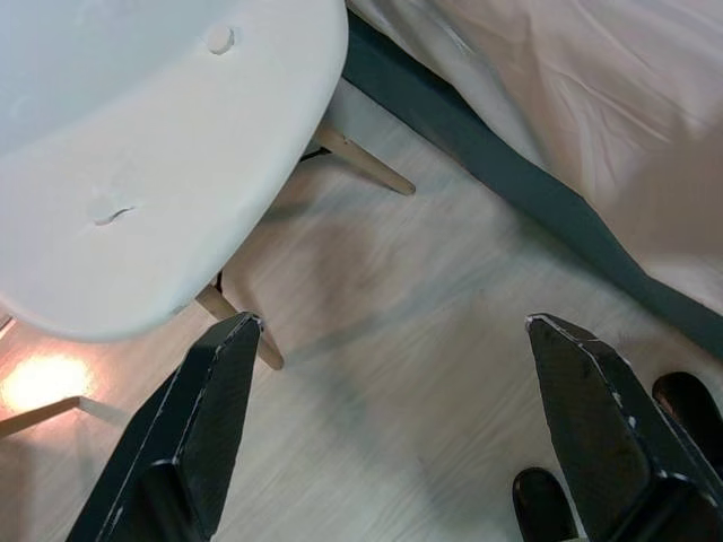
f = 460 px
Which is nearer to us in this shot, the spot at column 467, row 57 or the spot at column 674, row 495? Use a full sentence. Of the spot at column 467, row 57 and the spot at column 674, row 495, the one in front from the camera's view is the spot at column 674, row 495.
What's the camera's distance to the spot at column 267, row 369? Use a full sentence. The range from the camera to the spot at column 267, row 369 is 70.7 centimeters.
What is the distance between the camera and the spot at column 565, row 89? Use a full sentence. The distance from the camera to the spot at column 565, row 89 is 36.0 centimeters.
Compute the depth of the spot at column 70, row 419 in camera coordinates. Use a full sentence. The picture puts the spot at column 70, row 419 at a depth of 77.4 centimeters.
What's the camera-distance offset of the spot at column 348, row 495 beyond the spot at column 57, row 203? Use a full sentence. In this image, the spot at column 348, row 495 is behind the spot at column 57, row 203 by roughly 25.7 centimeters.
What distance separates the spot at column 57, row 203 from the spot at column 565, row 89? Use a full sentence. Measured in 3D, the distance from the spot at column 57, row 203 to the spot at column 565, row 89 is 42.8 centimeters.
